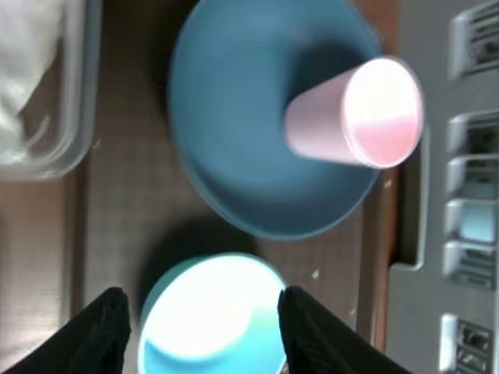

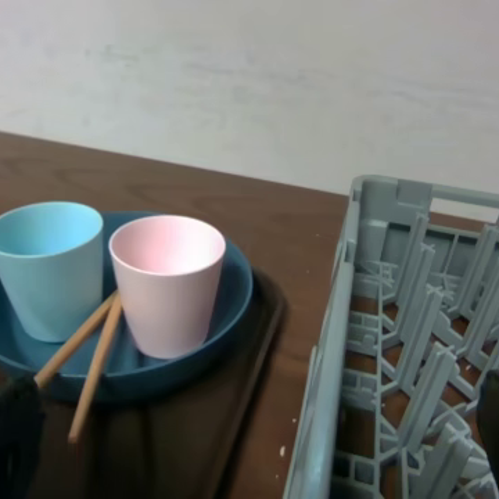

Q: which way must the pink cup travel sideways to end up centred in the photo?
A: right
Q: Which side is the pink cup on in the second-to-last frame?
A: right
